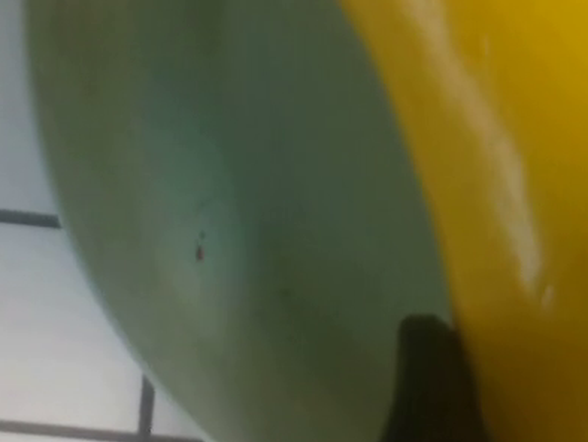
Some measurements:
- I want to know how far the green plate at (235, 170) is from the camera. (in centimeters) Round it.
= 15
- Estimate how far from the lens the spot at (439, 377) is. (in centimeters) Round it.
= 10
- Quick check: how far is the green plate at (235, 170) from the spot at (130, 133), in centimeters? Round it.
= 2
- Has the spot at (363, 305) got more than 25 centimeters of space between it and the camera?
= no
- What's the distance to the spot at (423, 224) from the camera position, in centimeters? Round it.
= 15
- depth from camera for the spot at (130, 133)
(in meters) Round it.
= 0.15
